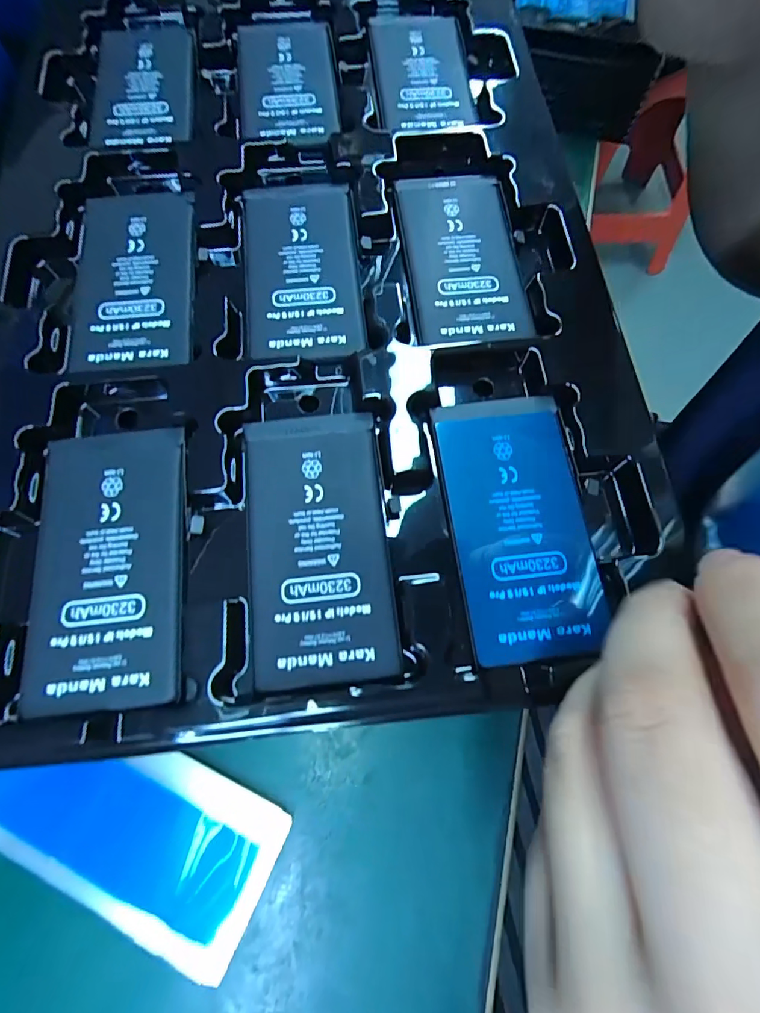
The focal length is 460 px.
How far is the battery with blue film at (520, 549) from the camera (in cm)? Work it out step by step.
Edges: (496, 400), (548, 660)
Actual size: about 8.4 cm
Apparent size = sqrt((548 - 496)^2 + (660 - 400)^2) = 265 px
Distance from the camera = focal length * actual size / apparent size = 460 * 8.4 / 265 = 14.6 cm
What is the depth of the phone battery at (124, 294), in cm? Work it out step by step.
Edges: (130, 195), (130, 369)
Actual size: about 6.6 cm
Apparent size = 369 - 195 = 174 px
Distance from the camera = focal length * actual size / apparent size = 460 * 6.6 / 174 = 17.4 cm
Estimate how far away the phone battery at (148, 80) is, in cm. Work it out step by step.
Edges: (144, 27), (144, 147)
Actual size: about 5.5 cm
Apparent size = 147 - 27 = 120 px
Distance from the camera = focal length * actual size / apparent size = 460 * 5.5 / 120 = 21.1 cm
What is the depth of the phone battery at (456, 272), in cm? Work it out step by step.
Edges: (451, 177), (477, 344)
Actual size: about 6.6 cm
Apparent size = sqrt((477 - 451)^2 + (344 - 177)^2) = 169 px
Distance from the camera = focal length * actual size / apparent size = 460 * 6.6 / 169 = 18.0 cm
